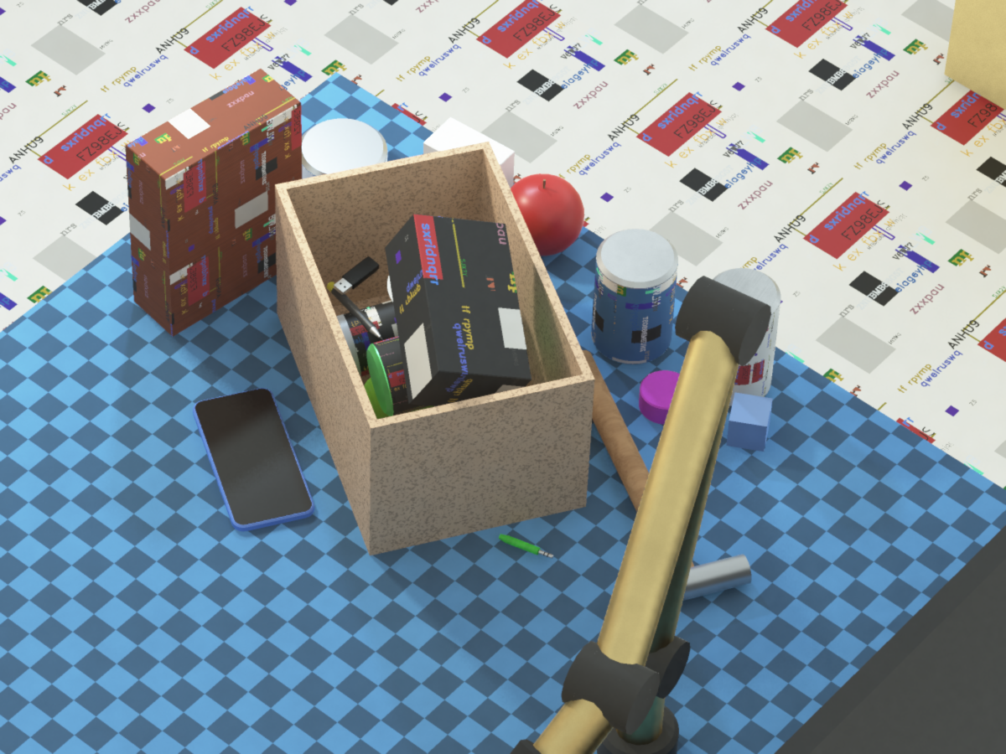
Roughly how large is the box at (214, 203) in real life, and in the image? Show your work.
True size ≈ 17.8 cm
Endpoints: (131, 250), (301, 154)
Size in pixels = √((301 - 131)² + (250 - 154)²) = 195 px
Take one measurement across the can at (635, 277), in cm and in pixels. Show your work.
True size ≈ 12.7 cm
Endpoints: (629, 364), (639, 228)
Size in pixels = √((639 - 629)² + (364 - 228)²) = 136 px
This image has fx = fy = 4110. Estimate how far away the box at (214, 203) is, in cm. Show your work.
Distance = focal length × true size / size in pixels = 4110 × 17.8 / 195 = 375.2 cm
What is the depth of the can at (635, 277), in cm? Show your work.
Distance = focal length × true size / size in pixels = 4110 × 12.7 / 136 = 383.8 cm
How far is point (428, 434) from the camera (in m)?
3.501
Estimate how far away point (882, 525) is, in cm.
363.8
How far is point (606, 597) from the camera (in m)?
3.575
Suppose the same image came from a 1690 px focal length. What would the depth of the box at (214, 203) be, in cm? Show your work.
Distance = focal length × true size / size in pixels = 1690 × 17.8 / 195 = 154.3 cm
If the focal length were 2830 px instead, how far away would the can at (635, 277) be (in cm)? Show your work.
Distance = focal length × true size / size in pixels = 2830 × 12.7 / 136 = 264.3 cm
